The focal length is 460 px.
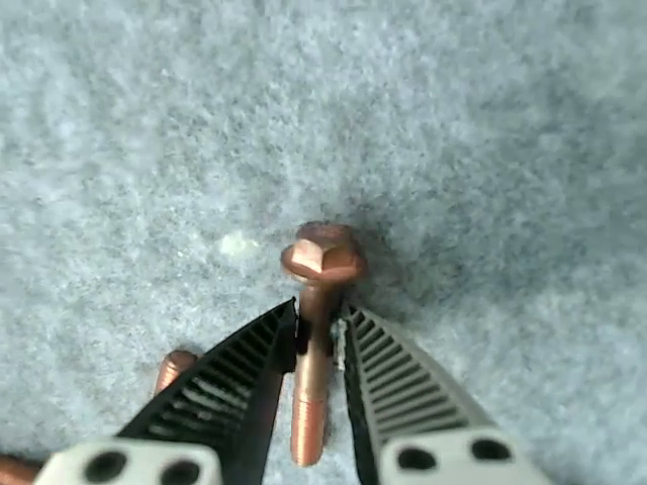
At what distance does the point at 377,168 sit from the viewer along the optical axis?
108mm

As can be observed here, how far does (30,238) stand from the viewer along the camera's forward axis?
5.02 inches

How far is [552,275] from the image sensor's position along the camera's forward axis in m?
0.111

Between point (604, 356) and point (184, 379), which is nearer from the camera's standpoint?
point (184, 379)

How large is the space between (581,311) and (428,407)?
5.4 cm

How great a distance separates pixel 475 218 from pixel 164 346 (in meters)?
0.094

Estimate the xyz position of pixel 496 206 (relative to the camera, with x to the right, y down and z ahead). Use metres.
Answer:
(0.041, -0.008, 0.108)

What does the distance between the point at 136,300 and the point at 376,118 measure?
0.083 meters

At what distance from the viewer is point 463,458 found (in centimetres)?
7.2

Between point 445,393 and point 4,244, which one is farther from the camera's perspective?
point 4,244

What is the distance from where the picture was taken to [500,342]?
0.392 feet

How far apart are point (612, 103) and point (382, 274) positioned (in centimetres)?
6.3

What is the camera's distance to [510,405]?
126mm

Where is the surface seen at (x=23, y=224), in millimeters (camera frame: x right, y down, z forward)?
(-83, -5, 126)

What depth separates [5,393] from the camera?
15.0 cm

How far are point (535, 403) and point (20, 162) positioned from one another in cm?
15.1

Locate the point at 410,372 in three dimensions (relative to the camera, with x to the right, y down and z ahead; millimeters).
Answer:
(18, 27, 95)

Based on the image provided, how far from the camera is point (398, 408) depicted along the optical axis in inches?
3.41

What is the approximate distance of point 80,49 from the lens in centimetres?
10.8

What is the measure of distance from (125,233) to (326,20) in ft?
0.244
